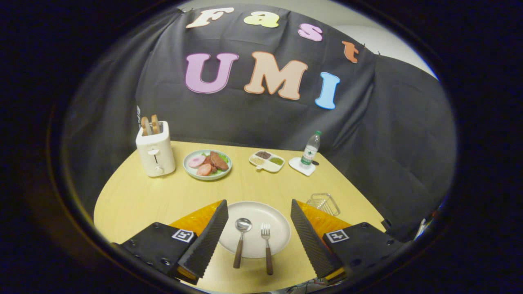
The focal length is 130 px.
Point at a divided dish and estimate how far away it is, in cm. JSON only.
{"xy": [267, 161], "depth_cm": 64.9}
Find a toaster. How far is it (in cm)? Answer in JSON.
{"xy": [155, 152], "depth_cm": 32.5}
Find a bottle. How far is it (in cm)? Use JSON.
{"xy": [311, 150], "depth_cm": 64.1}
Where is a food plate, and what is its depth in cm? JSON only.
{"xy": [207, 164], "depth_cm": 46.0}
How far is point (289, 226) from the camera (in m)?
0.299
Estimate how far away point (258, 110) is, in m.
0.779
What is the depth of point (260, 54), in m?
0.573
